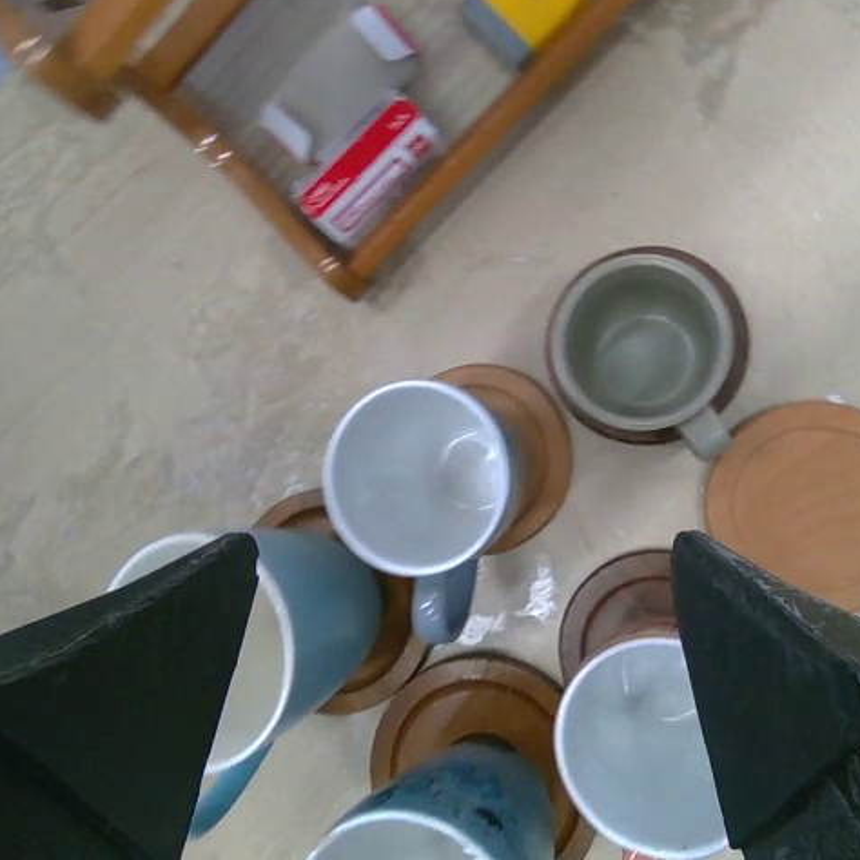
If the grey-green cup near (646, 342) tows the grey cup near (420, 476) behind it, which way is the pair heading in the image, left or right?
[a] right
[b] left
[a]
Which side edge of the image is the grey-green cup near (646, 342) not close to, right or left?
[a] right
[b] left
[b]
In a y-up frame laid over the photo, is the y component of the offset vector from the grey cup near (420, 476) toward the grey-green cup near (646, 342) negative or positive?
[a] negative
[b] positive
[b]
